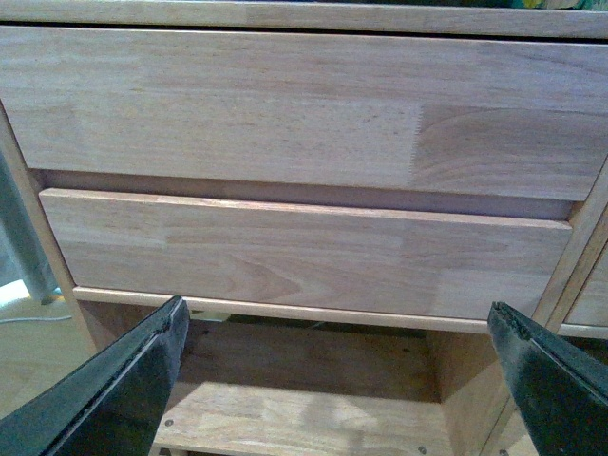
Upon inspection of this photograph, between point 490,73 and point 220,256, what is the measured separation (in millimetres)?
313

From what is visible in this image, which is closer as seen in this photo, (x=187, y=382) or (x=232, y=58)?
(x=232, y=58)

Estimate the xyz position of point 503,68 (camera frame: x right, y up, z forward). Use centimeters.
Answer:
(15.7, 13.0, 29.6)

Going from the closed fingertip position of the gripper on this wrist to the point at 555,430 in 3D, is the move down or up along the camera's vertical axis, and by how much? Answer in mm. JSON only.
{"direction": "down", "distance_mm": 20}

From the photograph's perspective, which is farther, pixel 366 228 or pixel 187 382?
pixel 187 382

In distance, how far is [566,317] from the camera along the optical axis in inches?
17.21

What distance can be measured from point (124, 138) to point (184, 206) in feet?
0.282

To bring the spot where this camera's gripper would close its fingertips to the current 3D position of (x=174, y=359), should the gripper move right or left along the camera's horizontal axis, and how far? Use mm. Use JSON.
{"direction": "left", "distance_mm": 41}

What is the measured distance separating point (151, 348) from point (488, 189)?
349mm

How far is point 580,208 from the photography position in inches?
14.12

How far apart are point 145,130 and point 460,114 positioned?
0.283 m

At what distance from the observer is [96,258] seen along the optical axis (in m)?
0.448

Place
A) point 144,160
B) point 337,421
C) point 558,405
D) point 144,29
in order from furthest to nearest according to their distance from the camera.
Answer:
point 337,421 > point 144,160 > point 144,29 > point 558,405

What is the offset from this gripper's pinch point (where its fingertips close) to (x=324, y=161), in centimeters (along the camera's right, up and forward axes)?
(1.1, 8.8, 25.3)

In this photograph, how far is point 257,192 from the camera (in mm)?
387

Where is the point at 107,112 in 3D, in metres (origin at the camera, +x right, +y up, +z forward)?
(-0.181, 0.112, 0.349)

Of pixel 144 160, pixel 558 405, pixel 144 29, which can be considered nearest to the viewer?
pixel 558 405

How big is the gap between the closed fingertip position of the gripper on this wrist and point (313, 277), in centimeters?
32.9

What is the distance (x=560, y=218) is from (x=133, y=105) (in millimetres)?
425

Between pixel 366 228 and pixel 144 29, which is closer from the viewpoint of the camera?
pixel 144 29

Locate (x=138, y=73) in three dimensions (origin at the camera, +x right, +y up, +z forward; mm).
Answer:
(-143, 138, 326)

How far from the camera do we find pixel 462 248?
0.390 metres

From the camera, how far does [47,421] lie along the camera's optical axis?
0.199 ft

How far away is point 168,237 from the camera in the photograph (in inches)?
16.50

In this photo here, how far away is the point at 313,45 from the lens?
0.300 m

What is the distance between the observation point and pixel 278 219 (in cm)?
39.2

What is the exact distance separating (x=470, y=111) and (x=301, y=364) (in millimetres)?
635
